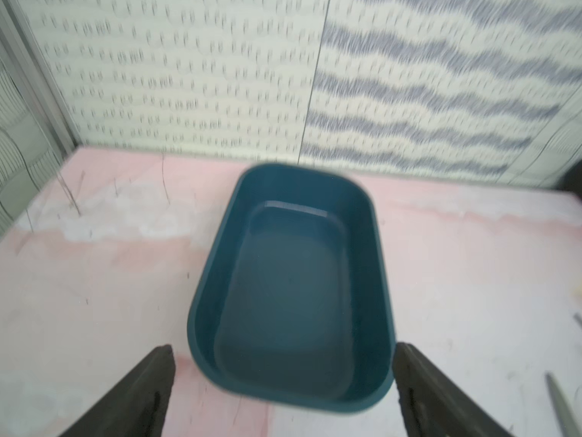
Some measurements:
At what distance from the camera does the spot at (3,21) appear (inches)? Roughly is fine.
12

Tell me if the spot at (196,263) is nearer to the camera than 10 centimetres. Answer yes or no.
no

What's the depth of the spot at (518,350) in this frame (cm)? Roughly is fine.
28

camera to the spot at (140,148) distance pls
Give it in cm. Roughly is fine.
41

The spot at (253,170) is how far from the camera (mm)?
322

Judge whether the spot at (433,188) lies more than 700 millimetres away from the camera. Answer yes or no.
no

